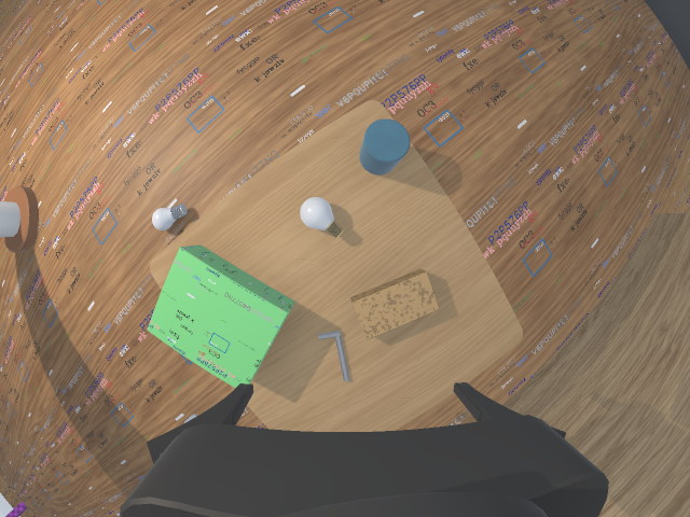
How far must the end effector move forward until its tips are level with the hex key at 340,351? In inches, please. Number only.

5.3

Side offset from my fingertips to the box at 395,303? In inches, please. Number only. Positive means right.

1.6

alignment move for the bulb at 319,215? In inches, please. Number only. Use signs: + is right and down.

-0.9, -3.6

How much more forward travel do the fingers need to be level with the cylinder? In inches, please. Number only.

3.2

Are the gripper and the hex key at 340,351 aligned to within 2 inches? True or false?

True

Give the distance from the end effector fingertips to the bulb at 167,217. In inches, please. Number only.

8.8

